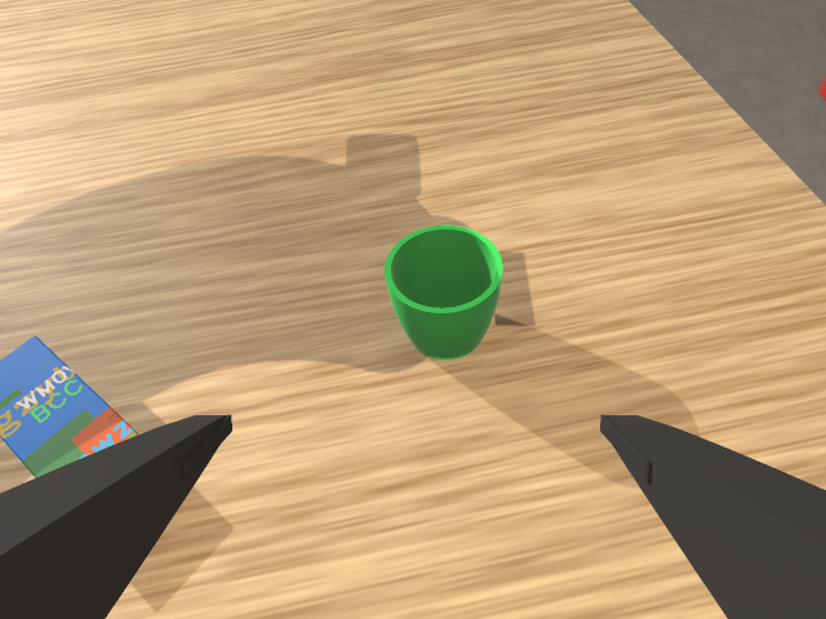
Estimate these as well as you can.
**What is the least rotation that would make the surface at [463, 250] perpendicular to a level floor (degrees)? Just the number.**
4

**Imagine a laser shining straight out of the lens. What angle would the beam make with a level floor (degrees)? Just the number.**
52

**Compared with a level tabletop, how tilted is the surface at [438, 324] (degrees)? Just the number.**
87

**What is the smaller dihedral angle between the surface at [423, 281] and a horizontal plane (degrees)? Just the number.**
79

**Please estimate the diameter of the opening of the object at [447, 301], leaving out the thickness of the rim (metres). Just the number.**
0.051

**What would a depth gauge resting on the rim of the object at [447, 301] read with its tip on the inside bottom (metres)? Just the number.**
0.045

